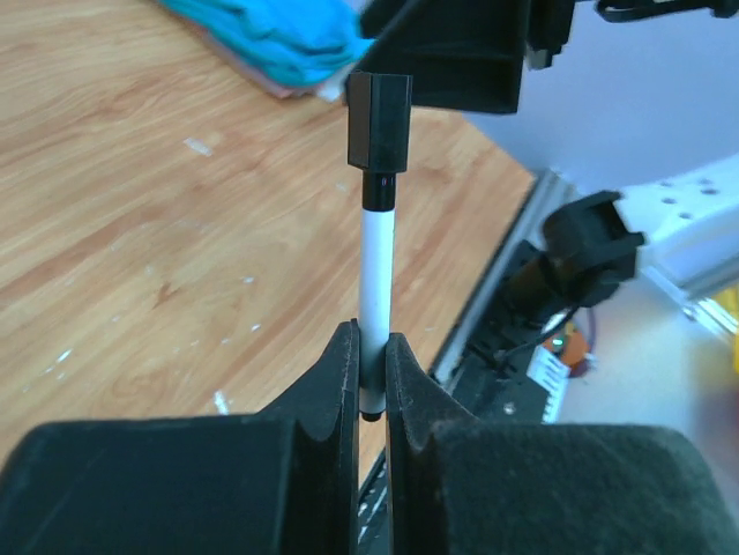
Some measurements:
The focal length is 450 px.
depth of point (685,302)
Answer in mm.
690

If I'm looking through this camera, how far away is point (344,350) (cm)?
11.8

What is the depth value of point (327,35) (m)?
0.557

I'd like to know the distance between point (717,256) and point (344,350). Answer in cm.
75.0

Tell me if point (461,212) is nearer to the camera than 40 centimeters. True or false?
false

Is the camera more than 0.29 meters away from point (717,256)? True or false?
true

